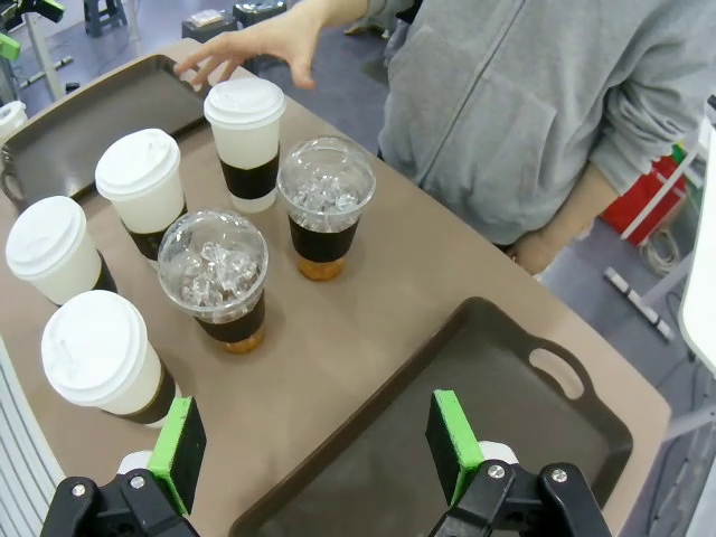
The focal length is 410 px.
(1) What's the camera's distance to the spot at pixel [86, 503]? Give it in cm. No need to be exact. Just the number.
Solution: 6
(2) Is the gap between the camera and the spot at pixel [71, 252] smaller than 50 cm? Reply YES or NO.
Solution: YES
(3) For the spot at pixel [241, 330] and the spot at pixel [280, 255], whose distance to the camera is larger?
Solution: spot at pixel [280, 255]
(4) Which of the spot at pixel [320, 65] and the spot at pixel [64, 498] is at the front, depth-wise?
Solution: spot at pixel [64, 498]
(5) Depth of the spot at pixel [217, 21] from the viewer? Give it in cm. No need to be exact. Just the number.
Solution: 174
